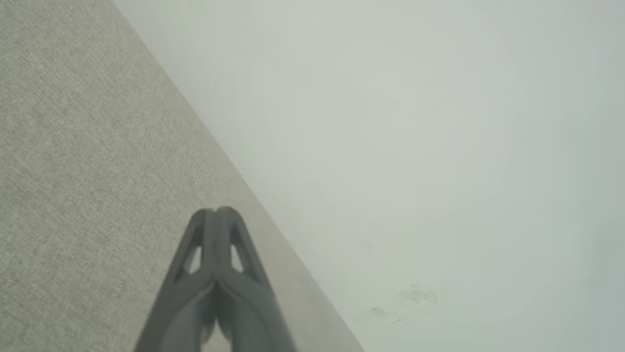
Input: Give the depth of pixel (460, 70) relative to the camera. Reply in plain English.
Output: Pixel (460, 70) has a depth from the camera of 0.643 m.
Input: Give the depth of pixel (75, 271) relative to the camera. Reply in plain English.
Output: Pixel (75, 271) has a depth from the camera of 0.184 m.
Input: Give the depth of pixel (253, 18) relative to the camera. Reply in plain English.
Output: Pixel (253, 18) has a depth from the camera of 0.565 m.
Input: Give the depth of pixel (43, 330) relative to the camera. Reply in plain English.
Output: Pixel (43, 330) has a depth from the camera of 0.156 m.
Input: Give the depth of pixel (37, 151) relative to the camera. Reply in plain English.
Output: Pixel (37, 151) has a depth from the camera of 0.191 m.
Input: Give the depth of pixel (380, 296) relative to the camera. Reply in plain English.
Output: Pixel (380, 296) has a depth from the camera of 0.917 m.
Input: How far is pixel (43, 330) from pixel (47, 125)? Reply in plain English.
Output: In the real scene, pixel (43, 330) and pixel (47, 125) are separated by 0.115 m, point to point.
